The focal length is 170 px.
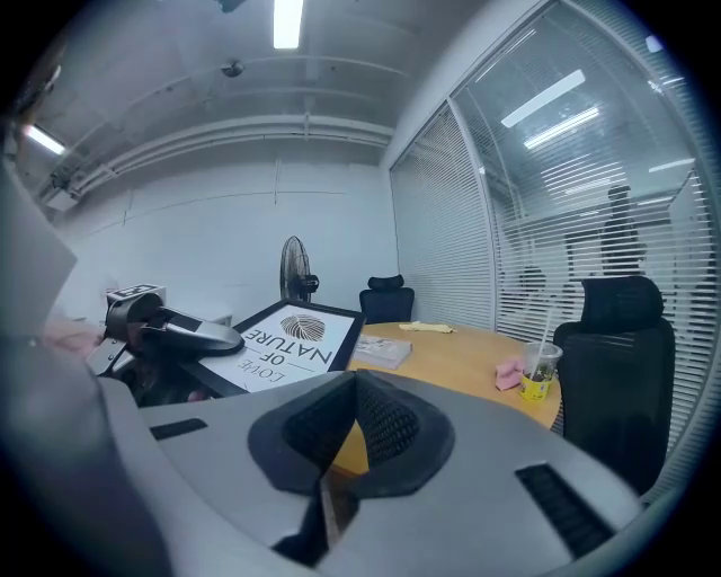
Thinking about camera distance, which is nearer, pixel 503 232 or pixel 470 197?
pixel 503 232

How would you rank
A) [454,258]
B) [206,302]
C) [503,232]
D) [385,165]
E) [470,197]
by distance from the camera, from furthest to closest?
[385,165] → [206,302] → [454,258] → [470,197] → [503,232]

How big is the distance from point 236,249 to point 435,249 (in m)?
2.056

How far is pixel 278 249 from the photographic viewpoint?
178.7 centimetres

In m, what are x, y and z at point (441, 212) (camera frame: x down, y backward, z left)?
(-0.559, -1.185, -0.621)

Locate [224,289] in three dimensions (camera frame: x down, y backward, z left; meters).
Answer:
(0.048, -1.623, 1.529)

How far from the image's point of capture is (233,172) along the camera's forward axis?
163.9cm

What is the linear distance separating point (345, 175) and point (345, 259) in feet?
3.747

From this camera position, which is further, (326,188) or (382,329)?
(326,188)

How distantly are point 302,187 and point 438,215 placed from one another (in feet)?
5.283

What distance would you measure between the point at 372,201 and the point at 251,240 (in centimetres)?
153.9

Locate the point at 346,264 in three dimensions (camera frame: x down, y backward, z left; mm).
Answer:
(-238, -1951, 163)

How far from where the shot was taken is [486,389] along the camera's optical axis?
0.346 meters

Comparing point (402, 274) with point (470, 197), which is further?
point (402, 274)

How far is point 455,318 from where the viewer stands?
3.660ft

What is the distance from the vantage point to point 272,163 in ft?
5.791

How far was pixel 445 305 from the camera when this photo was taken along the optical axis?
1.216 metres

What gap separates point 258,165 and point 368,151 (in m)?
1.528

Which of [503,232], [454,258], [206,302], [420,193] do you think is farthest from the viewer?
[206,302]

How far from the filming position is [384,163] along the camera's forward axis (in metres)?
1.948

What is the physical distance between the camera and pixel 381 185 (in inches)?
82.44

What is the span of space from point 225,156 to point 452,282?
3037 mm

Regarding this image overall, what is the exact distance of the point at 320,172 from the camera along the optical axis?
6.299ft
